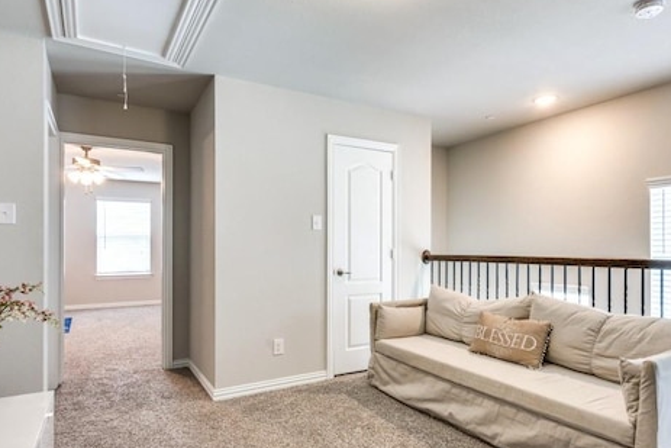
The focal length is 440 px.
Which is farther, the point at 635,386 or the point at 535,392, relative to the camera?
the point at 535,392

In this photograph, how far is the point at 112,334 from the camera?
19.2 feet

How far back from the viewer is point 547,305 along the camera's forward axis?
266 centimetres

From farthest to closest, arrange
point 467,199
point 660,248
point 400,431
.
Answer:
1. point 467,199
2. point 660,248
3. point 400,431

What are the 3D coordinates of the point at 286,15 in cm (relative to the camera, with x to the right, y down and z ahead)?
(-26, -116, 252)

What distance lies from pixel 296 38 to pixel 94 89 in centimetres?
194

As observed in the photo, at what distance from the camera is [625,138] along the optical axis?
3.63 metres

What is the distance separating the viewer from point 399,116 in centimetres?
429

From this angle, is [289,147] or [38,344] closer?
[38,344]

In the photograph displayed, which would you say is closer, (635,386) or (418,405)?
(635,386)

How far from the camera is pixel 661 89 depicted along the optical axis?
133 inches

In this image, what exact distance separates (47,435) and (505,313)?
256cm

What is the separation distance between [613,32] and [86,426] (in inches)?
159

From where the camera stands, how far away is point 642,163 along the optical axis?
3.50 m

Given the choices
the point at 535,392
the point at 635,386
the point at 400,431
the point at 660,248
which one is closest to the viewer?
the point at 635,386

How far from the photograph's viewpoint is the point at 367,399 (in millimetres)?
3148

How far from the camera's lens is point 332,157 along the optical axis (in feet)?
12.6

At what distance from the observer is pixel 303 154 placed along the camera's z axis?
373 cm

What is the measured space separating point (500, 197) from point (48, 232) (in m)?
4.26

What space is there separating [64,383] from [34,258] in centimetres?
154

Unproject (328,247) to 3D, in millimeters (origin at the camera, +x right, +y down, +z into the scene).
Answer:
(-50, 204, 3777)

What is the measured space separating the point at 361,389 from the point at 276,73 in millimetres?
2499

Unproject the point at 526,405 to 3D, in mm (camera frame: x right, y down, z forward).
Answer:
(978, 924, 2118)
